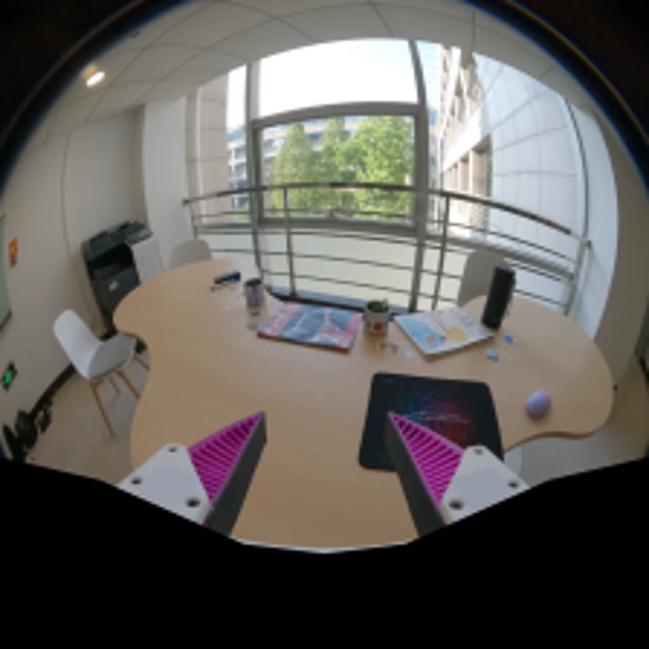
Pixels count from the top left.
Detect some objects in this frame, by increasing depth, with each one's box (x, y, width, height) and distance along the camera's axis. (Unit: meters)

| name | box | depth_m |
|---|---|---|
| black mouse pad | [359, 374, 145, 95] | 0.464 |
| black cylindrical bottle | [481, 264, 35, 66] | 0.656 |
| small potted plant | [365, 298, 26, 38] | 0.672 |
| colorful magazine | [394, 307, 99, 49] | 0.710 |
| colorful magazine | [258, 301, 104, 50] | 0.779 |
| gray cup | [243, 278, 21, 32] | 0.846 |
| white chair | [458, 249, 46, 58] | 1.286 |
| white chair | [168, 240, 44, 29] | 1.704 |

